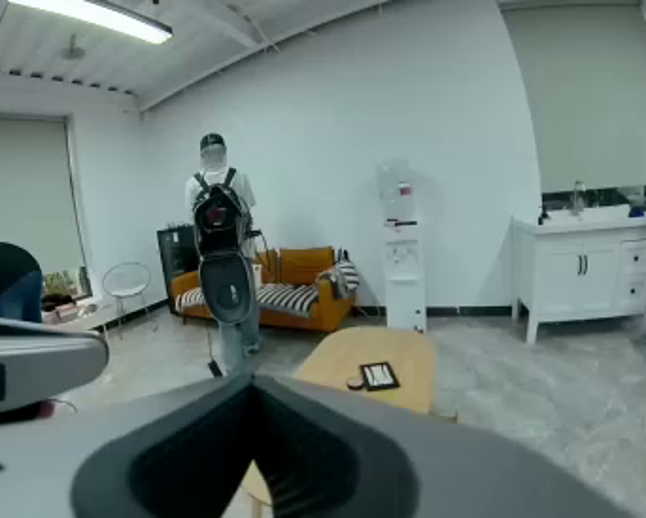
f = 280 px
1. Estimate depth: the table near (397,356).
1141 millimeters
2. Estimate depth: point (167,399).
76 millimeters
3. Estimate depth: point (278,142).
2573 millimeters
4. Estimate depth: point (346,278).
2229 millimeters
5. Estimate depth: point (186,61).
2382 millimeters
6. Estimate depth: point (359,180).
2427 millimeters
